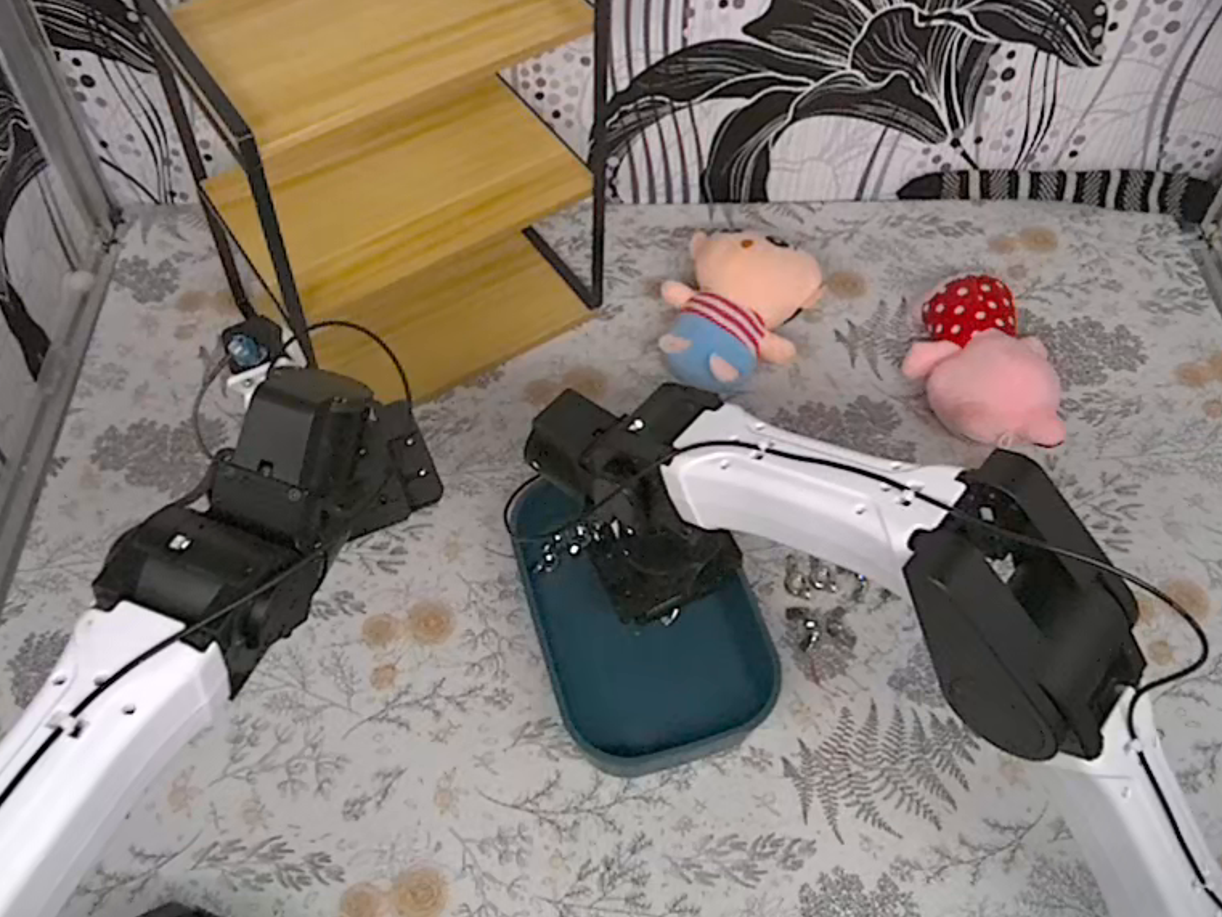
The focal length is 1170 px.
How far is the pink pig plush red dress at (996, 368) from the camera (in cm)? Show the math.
Actual size ≈ 18.3 cm
Edge pixels: (924, 296), (1067, 439)
Size in the image = √((1067 - 924)² + (439 - 296)²) = 202 px
Depth = focal length · actual size / size in the image = 1170 · 18.3 / 202 = 106.0 cm
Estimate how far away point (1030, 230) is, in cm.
122.5
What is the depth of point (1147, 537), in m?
0.988
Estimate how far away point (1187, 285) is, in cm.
117.3
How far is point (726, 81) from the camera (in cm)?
116.9
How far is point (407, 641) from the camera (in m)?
0.936
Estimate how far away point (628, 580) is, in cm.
86.6
